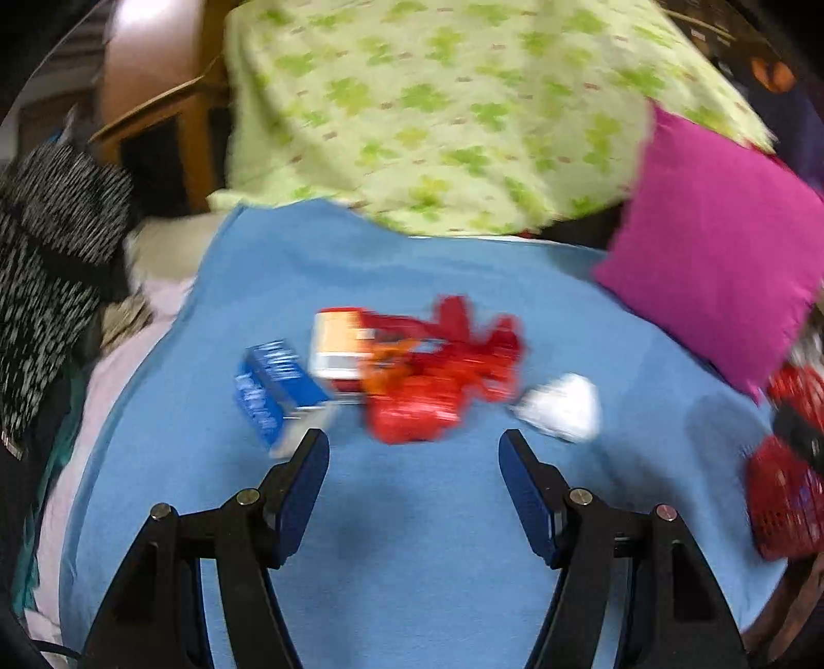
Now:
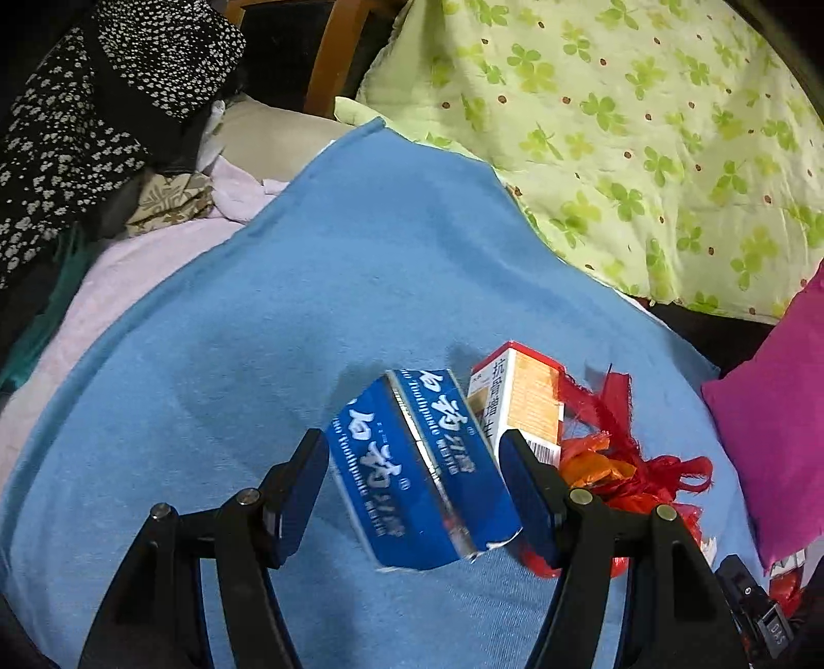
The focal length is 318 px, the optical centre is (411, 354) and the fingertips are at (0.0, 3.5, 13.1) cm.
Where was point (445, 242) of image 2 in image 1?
[317, 271]
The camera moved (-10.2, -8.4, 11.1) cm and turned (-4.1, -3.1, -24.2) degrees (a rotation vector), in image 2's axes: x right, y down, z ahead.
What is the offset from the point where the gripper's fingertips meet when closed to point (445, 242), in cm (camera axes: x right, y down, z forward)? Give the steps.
Same point in image 1: (317, 271)
Lens distortion: too large to triangulate
Depth ≈ 33.2 cm
Right of the camera ≈ 3.7 cm
Down from the camera ≈ -12.2 cm
Offset = (right, down, depth) − fingertips = (3.7, -12.2, 33.2) − (0.0, 3.5, 13.1) = (3.7, -15.7, 20.1) cm
Between the fingers? no
